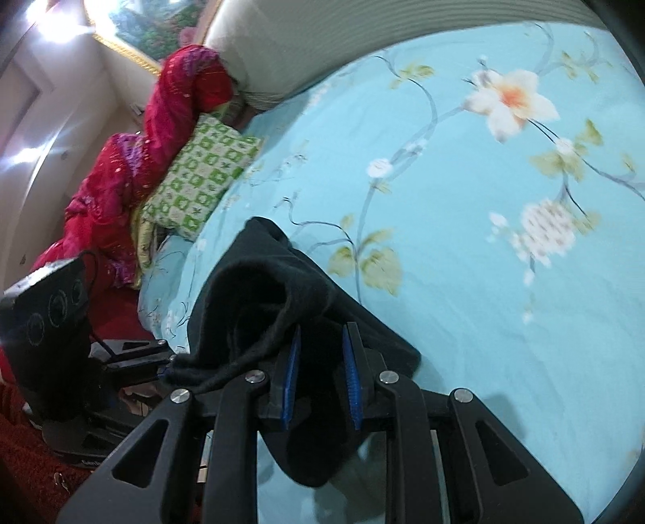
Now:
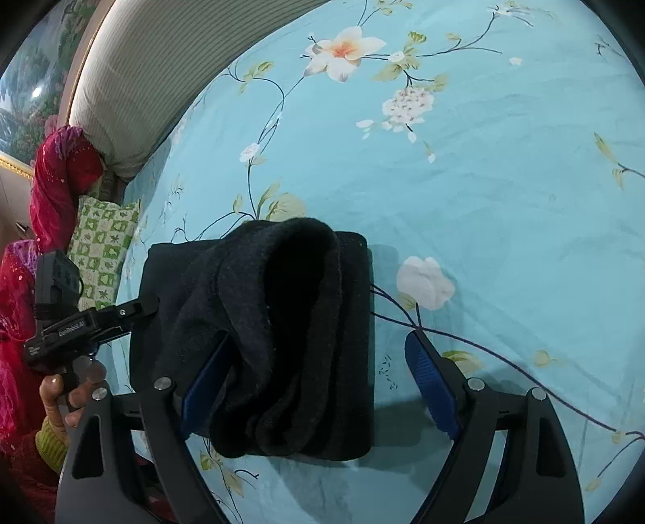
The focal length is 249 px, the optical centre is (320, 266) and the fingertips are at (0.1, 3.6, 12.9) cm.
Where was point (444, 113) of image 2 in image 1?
[571, 271]
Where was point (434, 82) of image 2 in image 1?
[585, 218]
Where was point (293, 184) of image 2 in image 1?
[402, 244]
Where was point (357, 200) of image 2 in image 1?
[444, 311]
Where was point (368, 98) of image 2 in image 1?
[514, 186]
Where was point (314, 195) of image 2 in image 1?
[413, 273]
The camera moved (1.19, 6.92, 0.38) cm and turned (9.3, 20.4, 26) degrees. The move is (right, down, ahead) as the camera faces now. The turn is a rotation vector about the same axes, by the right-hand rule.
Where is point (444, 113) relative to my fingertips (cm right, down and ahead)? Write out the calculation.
In image 1: (571, 271)
Lens distortion: large, but it has little effect on this depth
Corrected for the turn = (571, 271) rotated by (-9.3, -20.4, -26) degrees = (426, 237)
Disparity in y = 237 - 113 = 124 px
Pixels from centre = 237 - 266 = -29 px
Depth = (focal length * move down - pixels from centre * move ahead) / disparity = (249 * 6.92 - (-29) * 0.38) / 124 = (1723.08 - (-11.02)) / 124 = 1734.1 / 124 = 14.0 cm
Right of the camera: about 9.2 cm
Down from the camera: about -11.3 cm
From the fingertips = (right, down, depth) - fingertips = (9.2, -11.3, 14.0) - (0.1, 3.6, 12.9) = (9.1, -14.9, 1.1) cm
Between the fingers? no
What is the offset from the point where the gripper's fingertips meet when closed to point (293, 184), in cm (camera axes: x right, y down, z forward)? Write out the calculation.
In image 1: (402, 244)
Lens distortion: small
Corrected for the turn = (402, 244) rotated by (-9.3, -20.4, -26) degrees = (305, 271)
Disparity in y = 271 - 184 = 87 px
Pixels from centre = 271 - 266 = 5 px
Depth = (focal length * move down - pixels from centre * move ahead) / disparity = (249 * 6.92 - 5 * 0.38) / 87 = (1723.08 - 1.9) / 87 = 1721.18 / 87 = 19.8 cm
Right of the camera: about -2.2 cm
Down from the camera: about -6.9 cm
From the fingertips = (right, down, depth) - fingertips = (-2.2, -6.9, 19.8) - (0.1, 3.6, 12.9) = (-2.3, -10.5, 6.9) cm
Between the fingers? no
